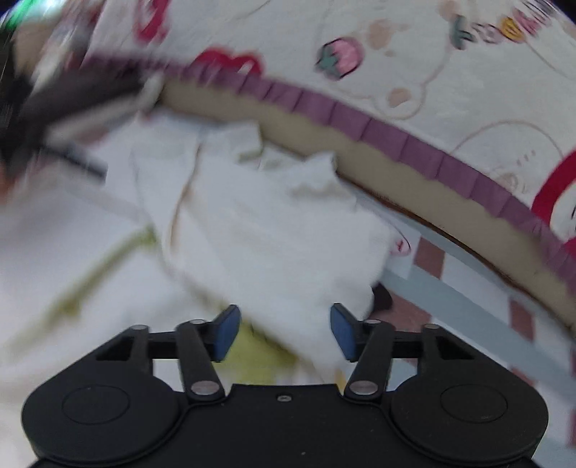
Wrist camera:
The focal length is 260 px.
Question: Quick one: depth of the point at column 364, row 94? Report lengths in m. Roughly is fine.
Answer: 0.32

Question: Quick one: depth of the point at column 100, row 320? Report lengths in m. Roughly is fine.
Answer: 0.19

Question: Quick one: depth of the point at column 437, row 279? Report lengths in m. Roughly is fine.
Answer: 0.29

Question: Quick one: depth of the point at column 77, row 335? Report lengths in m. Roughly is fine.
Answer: 0.17

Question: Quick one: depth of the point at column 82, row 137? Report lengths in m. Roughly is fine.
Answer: 0.41

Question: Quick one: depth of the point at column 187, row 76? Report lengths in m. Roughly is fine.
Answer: 0.46

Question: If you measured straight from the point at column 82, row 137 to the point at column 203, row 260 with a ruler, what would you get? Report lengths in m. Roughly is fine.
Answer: 0.45

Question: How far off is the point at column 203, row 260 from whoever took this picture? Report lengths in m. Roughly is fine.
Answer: 0.25

